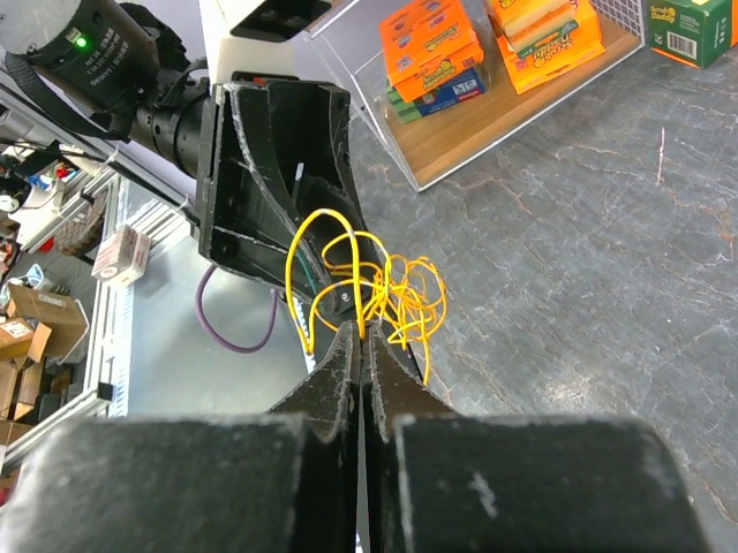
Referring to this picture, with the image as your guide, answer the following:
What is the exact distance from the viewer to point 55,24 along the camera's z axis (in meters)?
0.21

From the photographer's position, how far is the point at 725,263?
0.37 m

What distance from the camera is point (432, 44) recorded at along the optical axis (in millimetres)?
508

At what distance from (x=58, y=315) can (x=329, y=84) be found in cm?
265.7

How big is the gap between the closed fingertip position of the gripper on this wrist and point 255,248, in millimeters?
125

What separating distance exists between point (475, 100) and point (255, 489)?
619 mm

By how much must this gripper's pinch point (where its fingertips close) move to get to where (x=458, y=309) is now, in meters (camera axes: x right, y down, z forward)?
(0.099, 0.016, 0.330)

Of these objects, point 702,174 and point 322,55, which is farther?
point 322,55

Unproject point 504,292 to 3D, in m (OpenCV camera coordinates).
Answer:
(0.140, 0.015, 0.460)

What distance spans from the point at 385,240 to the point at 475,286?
0.475 feet

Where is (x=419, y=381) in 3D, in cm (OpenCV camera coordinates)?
(1.1, 2.2, 9.5)

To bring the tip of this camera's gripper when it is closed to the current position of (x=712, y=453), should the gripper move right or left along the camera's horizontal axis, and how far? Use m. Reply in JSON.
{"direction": "right", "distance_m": 0.027}

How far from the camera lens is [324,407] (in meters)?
0.08

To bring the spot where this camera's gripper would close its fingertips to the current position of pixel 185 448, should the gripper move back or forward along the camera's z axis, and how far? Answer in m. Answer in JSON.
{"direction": "back", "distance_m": 0.117}

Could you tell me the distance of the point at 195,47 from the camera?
0.65 metres

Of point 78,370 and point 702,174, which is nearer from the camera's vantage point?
point 702,174

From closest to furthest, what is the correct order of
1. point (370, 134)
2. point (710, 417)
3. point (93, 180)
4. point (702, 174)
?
point (710, 417), point (702, 174), point (370, 134), point (93, 180)

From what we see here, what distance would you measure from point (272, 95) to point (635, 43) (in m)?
0.47

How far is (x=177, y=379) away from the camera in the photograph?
672 millimetres

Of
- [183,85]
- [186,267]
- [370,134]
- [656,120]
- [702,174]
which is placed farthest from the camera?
[186,267]

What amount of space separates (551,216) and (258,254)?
337 mm

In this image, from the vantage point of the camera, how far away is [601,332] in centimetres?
39.4

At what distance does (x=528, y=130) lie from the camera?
1.753 ft

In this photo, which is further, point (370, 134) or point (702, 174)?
point (370, 134)

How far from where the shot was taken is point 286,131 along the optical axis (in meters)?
0.25

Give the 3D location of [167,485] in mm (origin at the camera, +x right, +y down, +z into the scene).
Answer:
(-14, 14, 31)
